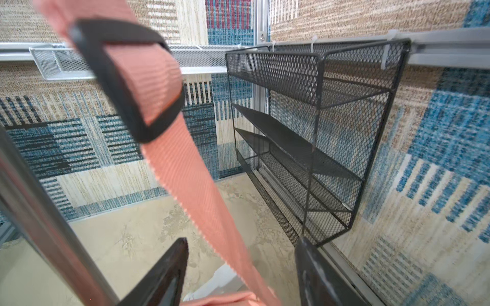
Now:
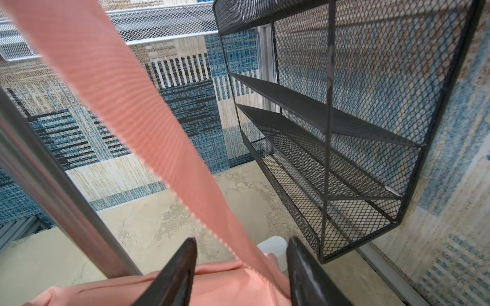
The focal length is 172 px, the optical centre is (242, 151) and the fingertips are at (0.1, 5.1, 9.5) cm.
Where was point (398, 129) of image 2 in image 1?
[351, 166]
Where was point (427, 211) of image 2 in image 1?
[367, 220]
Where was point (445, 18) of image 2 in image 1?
[376, 106]
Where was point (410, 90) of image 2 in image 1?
[359, 141]
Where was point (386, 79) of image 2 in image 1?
[345, 131]
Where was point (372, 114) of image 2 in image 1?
[337, 152]
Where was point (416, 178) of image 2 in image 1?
[359, 199]
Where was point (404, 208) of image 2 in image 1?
[353, 218]
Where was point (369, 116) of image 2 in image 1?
[335, 154]
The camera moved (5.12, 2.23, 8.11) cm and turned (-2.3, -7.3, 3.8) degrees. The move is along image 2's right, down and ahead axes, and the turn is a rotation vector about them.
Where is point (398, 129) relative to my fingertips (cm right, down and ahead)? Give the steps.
Match in image 1: (351, 166)
Lens distortion: small, but non-square pixels can throw off triangulation
Estimated depth ~ 21.2 cm
Right of the camera ~ 19.3 cm
Down from the camera ~ -2.5 cm
From the fingertips = (right, down, depth) - fingertips = (19.3, -2.5, 21.2) - (0.1, 5.1, 9.5) = (19.2, -7.6, 11.7) cm
Between the fingers? no
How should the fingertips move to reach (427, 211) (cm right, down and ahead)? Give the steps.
Match in image 1: (367, 220)
Lens distortion: small
Corrected for the turn = (367, 220) rotated by (2.3, 7.3, -3.8) degrees = (406, 209)
Disparity in x = 406 - 427 = -21 px
Pixels from centre = 406 - 242 = 164 px
Depth = (focal length * move right - pixels from centre * move ahead) / disparity = (172 * 5.12 - 164 * 8.11) / (-21) = (880.64 - 1330.04) / (-21) = -449.4 / (-21) = 21.4 cm
Right of the camera ~ 23.1 cm
Down from the camera ~ 7.0 cm
From the fingertips = (right, down, depth) - fingertips = (23.1, 7.0, 21.4) - (0.1, 5.1, 9.5) = (23.0, 1.9, 11.9) cm
Between the fingers? no
